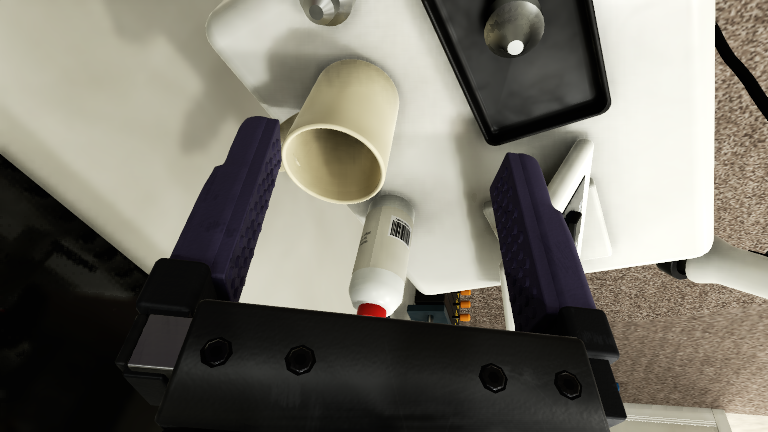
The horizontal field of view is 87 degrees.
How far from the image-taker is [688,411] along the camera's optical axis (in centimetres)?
322.0

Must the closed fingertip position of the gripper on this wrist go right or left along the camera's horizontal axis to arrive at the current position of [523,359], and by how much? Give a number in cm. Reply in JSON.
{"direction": "right", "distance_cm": 2.2}

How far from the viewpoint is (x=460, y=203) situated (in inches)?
17.67

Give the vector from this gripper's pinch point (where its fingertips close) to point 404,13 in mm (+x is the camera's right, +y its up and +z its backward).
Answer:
(13, 133, -176)

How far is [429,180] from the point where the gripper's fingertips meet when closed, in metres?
0.305

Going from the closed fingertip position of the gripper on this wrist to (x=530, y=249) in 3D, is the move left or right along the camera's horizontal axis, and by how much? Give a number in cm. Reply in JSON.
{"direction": "right", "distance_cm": 3.4}

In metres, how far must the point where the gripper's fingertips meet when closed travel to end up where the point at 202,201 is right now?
0.058

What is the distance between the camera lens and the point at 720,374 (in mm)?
2758

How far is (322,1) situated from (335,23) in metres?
0.030

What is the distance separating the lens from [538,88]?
32.9cm

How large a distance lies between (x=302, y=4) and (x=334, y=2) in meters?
0.032

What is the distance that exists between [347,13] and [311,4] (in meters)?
0.032

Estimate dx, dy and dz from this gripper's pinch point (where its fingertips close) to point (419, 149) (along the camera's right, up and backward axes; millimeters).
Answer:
(32, 46, -272)

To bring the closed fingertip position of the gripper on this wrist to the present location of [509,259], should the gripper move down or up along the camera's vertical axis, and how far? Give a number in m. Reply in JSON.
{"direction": "down", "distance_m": 0.031}

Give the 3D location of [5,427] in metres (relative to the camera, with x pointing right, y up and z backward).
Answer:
(-0.332, -0.186, -0.357)

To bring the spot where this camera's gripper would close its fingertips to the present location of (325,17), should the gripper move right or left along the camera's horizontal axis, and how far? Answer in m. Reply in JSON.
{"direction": "left", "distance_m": 0.042}

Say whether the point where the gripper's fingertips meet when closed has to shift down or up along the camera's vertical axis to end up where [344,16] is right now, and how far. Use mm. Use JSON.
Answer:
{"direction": "up", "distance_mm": 126}

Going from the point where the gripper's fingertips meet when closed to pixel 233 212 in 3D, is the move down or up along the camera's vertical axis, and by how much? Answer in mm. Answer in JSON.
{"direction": "down", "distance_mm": 18}

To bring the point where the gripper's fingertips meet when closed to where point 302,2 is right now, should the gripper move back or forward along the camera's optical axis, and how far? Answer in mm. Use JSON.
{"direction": "forward", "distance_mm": 164}

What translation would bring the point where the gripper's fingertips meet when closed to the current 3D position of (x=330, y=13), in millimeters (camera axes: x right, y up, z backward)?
(-39, 119, -149)
